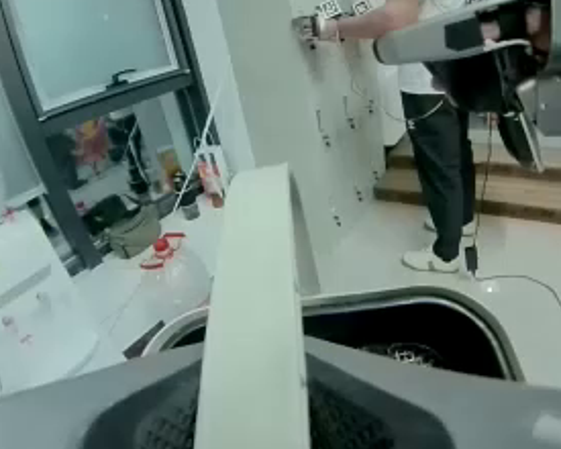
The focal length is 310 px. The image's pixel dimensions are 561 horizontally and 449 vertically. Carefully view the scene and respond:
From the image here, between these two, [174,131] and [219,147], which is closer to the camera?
[219,147]

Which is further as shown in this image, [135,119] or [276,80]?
[135,119]

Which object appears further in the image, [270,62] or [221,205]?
[221,205]

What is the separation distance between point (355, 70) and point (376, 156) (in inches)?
24.98

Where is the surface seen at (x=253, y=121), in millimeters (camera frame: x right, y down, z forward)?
(-136, -538, 1542)

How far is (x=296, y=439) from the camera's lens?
0.205 ft

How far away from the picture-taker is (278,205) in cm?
11.3

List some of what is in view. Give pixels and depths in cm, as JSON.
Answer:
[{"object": "handle", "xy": [249, 345], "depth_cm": 7.9}]

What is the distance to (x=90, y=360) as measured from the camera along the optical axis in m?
0.827

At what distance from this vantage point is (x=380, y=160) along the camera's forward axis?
2.092 meters

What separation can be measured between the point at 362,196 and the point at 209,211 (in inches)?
37.17

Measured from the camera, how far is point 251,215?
110 mm

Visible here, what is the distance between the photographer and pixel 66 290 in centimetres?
74.3

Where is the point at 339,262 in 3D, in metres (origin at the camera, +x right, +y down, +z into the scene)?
(0.303, 0.195, 1.577)

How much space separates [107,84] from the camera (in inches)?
49.44

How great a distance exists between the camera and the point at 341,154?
1.588 metres

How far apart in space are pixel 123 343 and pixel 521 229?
6.773ft

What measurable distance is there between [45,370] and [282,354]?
3.355ft
